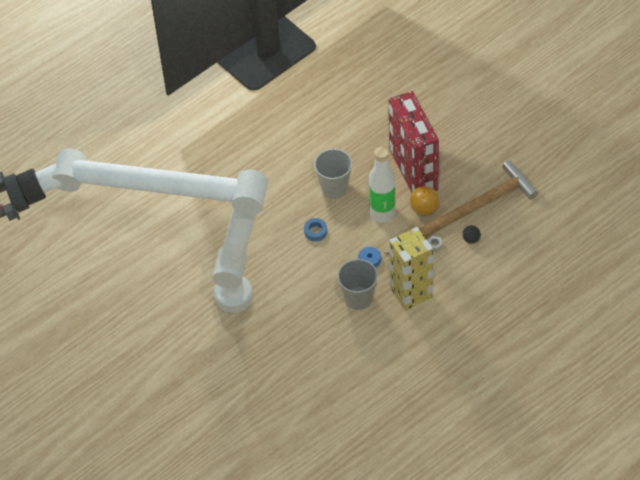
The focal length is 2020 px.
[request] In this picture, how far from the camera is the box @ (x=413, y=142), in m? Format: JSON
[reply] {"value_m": 4.59}
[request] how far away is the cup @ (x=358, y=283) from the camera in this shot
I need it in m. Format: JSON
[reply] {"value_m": 4.59}
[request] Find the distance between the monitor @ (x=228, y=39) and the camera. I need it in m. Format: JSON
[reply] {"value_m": 4.88}
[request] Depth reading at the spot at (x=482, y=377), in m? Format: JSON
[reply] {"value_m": 4.46}
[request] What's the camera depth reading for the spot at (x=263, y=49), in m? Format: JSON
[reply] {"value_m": 4.96}
